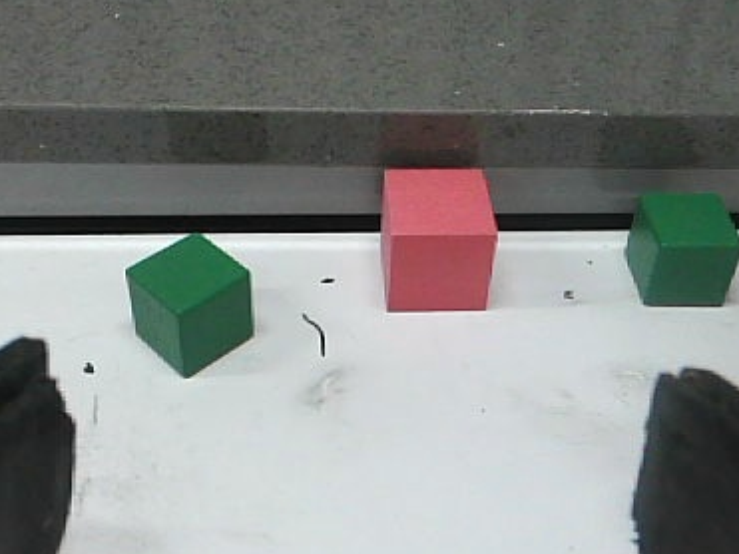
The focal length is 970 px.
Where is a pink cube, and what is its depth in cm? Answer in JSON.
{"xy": [439, 212], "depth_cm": 55.2}
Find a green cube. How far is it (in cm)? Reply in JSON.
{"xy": [190, 291], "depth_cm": 51.0}
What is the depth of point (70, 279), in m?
0.58
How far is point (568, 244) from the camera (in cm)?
62.6
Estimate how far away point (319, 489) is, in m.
0.47
